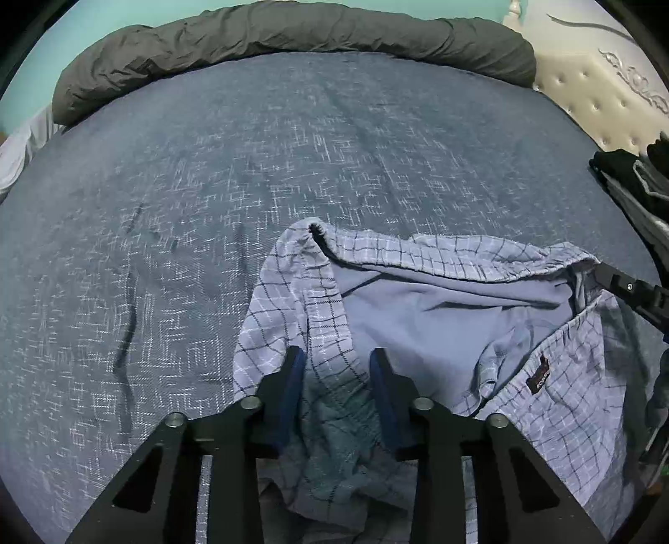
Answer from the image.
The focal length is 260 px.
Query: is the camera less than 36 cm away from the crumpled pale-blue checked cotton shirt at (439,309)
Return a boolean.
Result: true
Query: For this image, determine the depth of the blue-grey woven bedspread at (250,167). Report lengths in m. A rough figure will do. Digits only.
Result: 0.20
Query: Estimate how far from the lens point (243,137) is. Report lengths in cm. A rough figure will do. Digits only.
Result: 22
